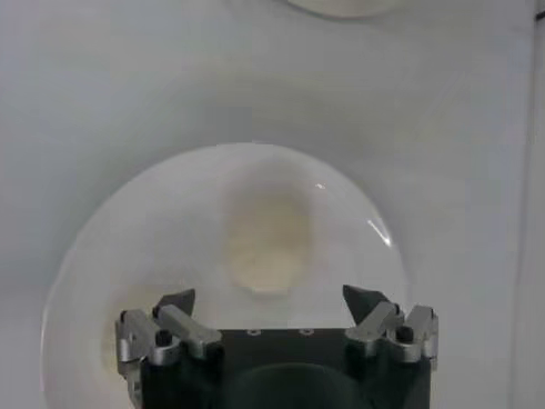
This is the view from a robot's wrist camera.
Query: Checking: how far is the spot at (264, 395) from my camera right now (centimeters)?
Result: About 12.4 centimeters.
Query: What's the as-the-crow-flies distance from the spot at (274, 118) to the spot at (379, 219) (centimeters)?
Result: About 13.3 centimeters.
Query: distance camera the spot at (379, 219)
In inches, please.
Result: About 13.3 inches.
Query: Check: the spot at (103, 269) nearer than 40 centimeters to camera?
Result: Yes.
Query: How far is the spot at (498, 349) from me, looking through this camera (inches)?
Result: About 16.7 inches.
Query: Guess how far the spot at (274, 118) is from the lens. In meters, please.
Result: About 0.338 meters.
